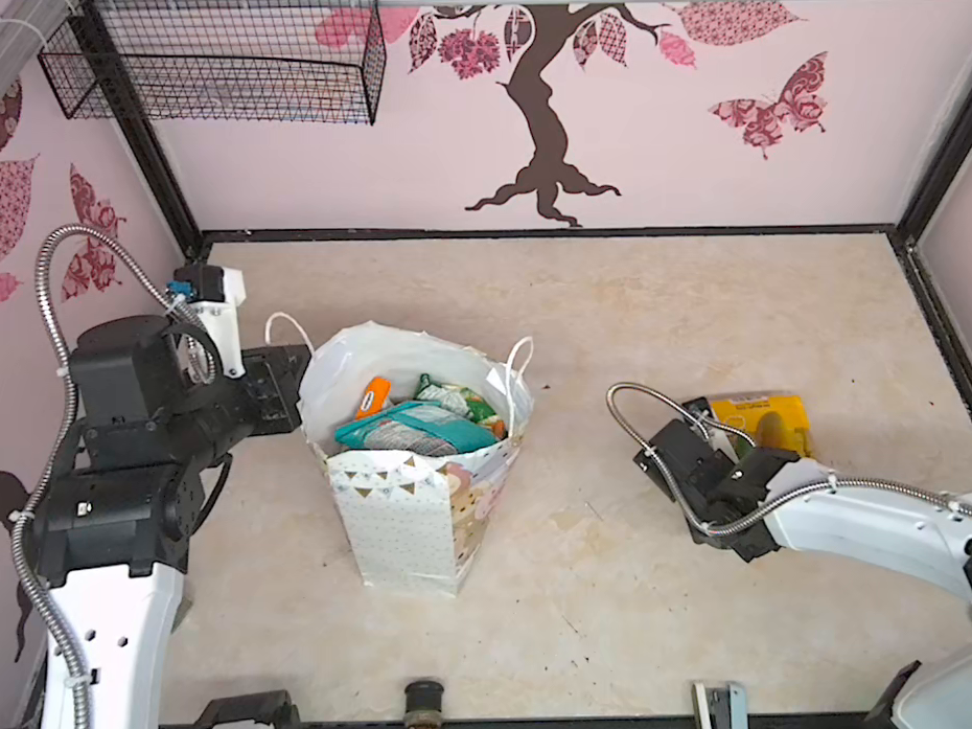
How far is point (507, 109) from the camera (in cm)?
111.1
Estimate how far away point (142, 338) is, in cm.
49.8
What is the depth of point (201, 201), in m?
1.274
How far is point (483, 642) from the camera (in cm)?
83.8
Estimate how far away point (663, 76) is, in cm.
107.5
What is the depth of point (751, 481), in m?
0.646
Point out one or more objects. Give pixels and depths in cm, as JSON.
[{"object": "black wire basket", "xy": [156, 58], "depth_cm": 122.8}]
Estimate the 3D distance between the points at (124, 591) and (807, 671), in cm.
70.5
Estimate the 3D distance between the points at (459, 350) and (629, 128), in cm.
53.9
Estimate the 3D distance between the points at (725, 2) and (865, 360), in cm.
53.5
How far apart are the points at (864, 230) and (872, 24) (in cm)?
35.3
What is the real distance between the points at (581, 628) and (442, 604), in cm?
15.9
